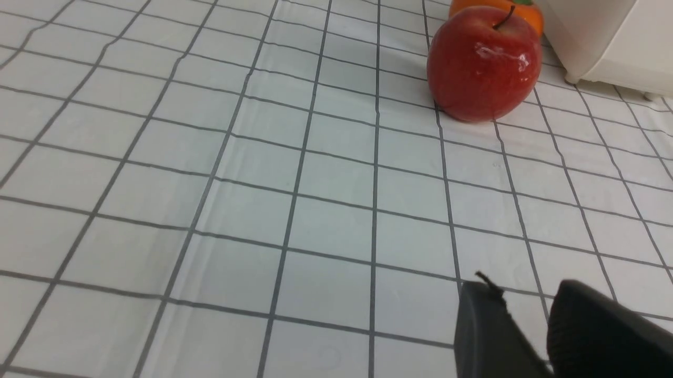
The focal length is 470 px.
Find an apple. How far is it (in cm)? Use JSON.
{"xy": [483, 63], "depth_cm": 32.0}
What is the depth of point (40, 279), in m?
0.207
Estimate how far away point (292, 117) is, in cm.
32.2
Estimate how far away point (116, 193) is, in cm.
24.7
